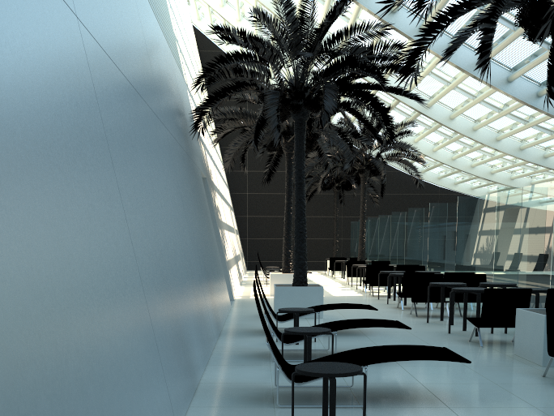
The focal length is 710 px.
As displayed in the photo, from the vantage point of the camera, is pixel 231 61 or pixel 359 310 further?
pixel 359 310

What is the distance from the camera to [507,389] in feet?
23.9

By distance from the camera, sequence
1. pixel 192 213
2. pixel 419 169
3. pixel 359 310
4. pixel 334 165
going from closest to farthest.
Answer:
1. pixel 192 213
2. pixel 359 310
3. pixel 334 165
4. pixel 419 169

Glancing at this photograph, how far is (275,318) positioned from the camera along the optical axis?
11.6 meters

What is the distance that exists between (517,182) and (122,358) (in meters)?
31.6

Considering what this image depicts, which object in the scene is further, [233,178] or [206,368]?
[233,178]

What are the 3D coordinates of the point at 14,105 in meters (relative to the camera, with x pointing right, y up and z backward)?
(-1.22, 0.47, -3.41)

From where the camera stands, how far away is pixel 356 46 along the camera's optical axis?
13703 mm

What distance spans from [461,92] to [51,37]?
840 inches

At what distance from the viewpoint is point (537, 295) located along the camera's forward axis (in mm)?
11668

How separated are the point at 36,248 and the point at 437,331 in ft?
33.3

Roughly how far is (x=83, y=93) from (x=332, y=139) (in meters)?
14.3

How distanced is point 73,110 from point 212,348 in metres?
5.87

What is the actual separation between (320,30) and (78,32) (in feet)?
30.5

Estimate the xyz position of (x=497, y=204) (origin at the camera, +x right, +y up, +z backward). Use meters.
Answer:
(4.43, 0.04, -14.53)

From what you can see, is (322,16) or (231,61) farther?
(322,16)

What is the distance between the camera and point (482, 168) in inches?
1315

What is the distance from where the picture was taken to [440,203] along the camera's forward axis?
66.4 ft

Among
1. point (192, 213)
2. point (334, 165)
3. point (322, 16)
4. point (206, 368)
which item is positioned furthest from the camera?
point (334, 165)

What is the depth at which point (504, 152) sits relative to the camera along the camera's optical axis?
89.7 feet

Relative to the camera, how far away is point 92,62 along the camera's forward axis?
583 cm

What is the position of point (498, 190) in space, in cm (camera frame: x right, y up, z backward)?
(443, 31, -1454)

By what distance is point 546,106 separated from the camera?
21.2 meters
